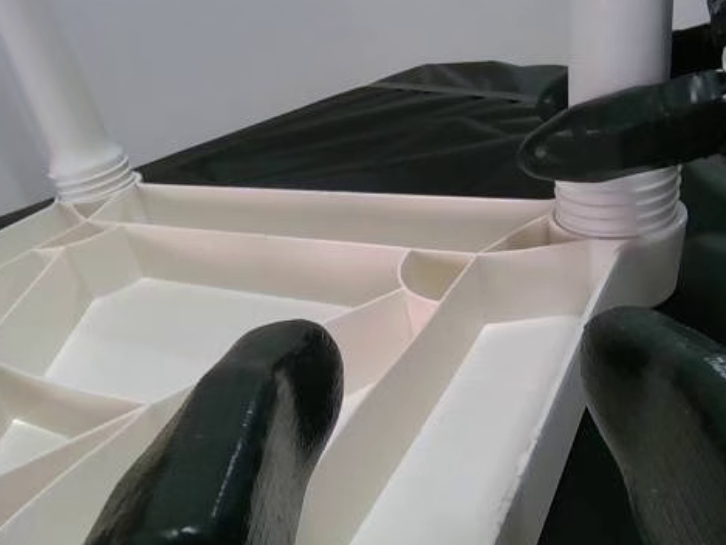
The image puts point (x=406, y=491) at a depth of 19.0 centimeters.
The depth at point (x=423, y=89) is 79.4 centimeters.
Looking at point (x=471, y=367) and point (x=228, y=384), what sits nearer the lens is point (x=228, y=384).
